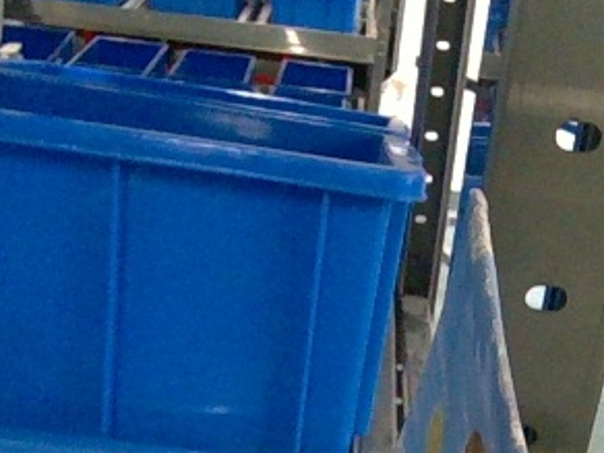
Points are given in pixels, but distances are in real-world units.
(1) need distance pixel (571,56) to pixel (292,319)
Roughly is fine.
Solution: ~222 millimetres
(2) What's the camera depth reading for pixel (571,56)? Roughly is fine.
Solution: ~230 millimetres
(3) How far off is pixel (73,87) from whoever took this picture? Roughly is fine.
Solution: ~775 millimetres
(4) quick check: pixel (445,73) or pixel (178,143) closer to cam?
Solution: pixel (178,143)
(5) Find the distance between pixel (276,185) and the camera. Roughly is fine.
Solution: ~404 millimetres
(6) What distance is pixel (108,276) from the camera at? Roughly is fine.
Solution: ~416 millimetres
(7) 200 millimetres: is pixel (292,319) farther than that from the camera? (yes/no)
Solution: yes
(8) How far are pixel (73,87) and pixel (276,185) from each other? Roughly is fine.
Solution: ~425 millimetres
